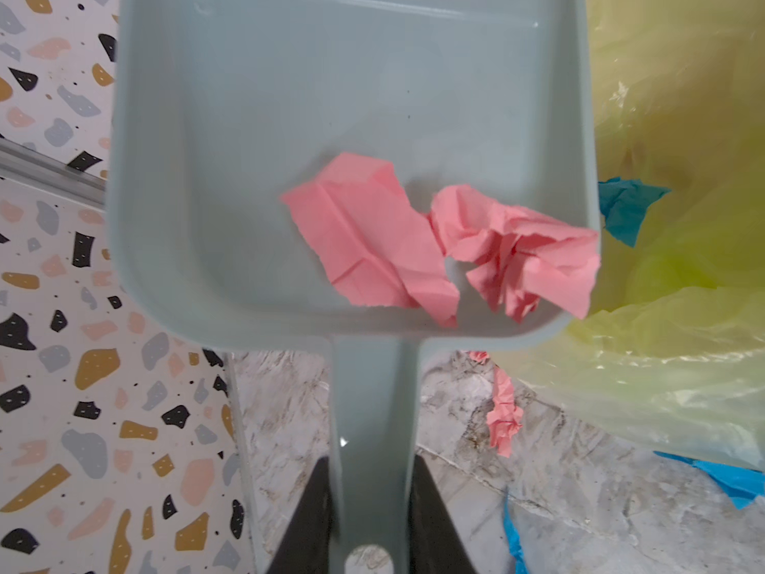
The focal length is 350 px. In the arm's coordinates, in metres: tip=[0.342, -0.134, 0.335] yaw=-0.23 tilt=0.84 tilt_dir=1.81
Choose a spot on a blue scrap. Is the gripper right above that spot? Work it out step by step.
Blue scrap: pixel (743, 482)
Going straight down, the gripper lands at: (362, 483)
Gap right in the image ≈ 0.186 m
Gap up in the image ≈ -0.049 m
Image right, in the arm's axes = (cos(yaw), sin(yaw)) = (cos(-0.23), sin(-0.23)) = (0.974, -0.228)
Image up, in the arm's axes = (-sin(yaw), cos(yaw)) = (0.228, 0.974)
Move = gap right · image right + gap up · image up = 0.186 · (0.974, -0.228) + (-0.049) · (0.228, 0.974) = (0.170, -0.090) m
Goal = tip + move = (0.342, -0.134) + (0.170, -0.090) = (0.512, -0.224) m
Length of the move = √(0.170² + (-0.090)²) = 0.192 m
Lined up (within 0.02 m)? 0.192 ≥ 0.02, so no
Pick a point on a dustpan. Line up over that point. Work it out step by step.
Dustpan: pixel (285, 64)
Going straight down, the gripper lands at: (362, 483)
Gap right in the image ≈ -0.013 m
Gap up in the image ≈ 0.112 m
Image right, in the arm's axes = (cos(yaw), sin(yaw)) = (cos(-0.23), sin(-0.23)) = (0.974, -0.228)
Image up, in the arm's axes = (-sin(yaw), cos(yaw)) = (0.228, 0.974)
Move = gap right · image right + gap up · image up = -0.013 · (0.974, -0.228) + 0.112 · (0.228, 0.974) = (0.013, 0.112) m
Goal = tip + move = (0.342, -0.134) + (0.013, 0.112) = (0.355, -0.022) m
Length of the move = √(0.013² + 0.112²) = 0.113 m
Lined up already (within 0.02 m)? 0.113 ≥ 0.02, so no
